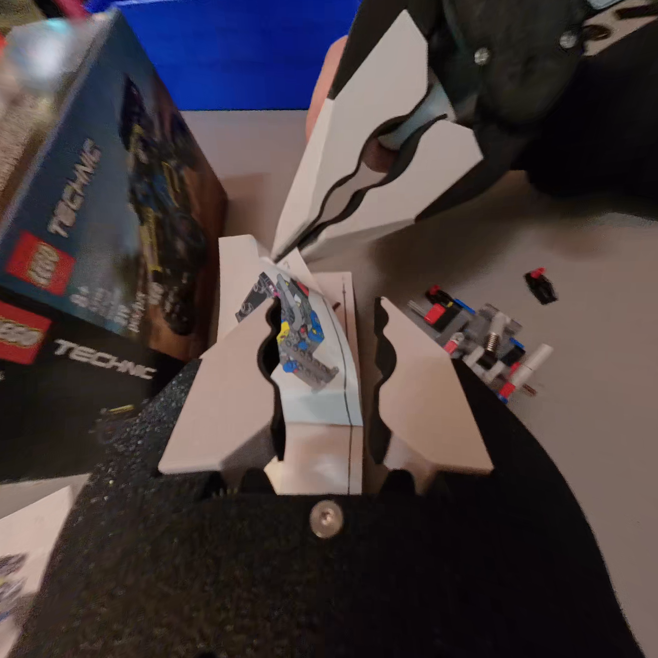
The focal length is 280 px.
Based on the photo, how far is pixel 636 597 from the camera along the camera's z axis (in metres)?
0.145

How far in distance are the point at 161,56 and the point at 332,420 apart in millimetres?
432

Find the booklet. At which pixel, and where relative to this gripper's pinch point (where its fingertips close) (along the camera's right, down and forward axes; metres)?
(235, 270), offset (-0.079, -0.034, 0.079)

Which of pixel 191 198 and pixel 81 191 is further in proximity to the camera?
pixel 191 198

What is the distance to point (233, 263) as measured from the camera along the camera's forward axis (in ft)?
0.754

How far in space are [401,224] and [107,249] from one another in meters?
0.150

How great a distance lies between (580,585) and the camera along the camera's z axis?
45mm

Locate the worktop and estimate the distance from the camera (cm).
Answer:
(570, 445), 17.4 cm

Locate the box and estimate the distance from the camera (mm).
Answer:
(107,213), 146 mm

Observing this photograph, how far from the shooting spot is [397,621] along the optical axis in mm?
39

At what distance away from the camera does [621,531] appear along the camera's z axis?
155 mm

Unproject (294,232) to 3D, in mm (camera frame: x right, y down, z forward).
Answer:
(-15, -41, 117)

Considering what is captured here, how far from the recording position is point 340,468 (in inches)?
7.13

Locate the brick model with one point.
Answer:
(480, 334)

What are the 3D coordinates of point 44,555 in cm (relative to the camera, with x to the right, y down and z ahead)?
(-19.6, 15.5, 18.9)

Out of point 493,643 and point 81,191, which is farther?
point 81,191

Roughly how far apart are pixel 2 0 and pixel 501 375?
4.978 metres

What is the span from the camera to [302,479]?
0.600ft

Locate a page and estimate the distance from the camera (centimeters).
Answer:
[320,395], 18.5 centimeters

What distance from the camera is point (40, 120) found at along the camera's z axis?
0.127m

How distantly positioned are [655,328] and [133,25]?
0.540 metres

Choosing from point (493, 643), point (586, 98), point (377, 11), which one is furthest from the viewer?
point (586, 98)
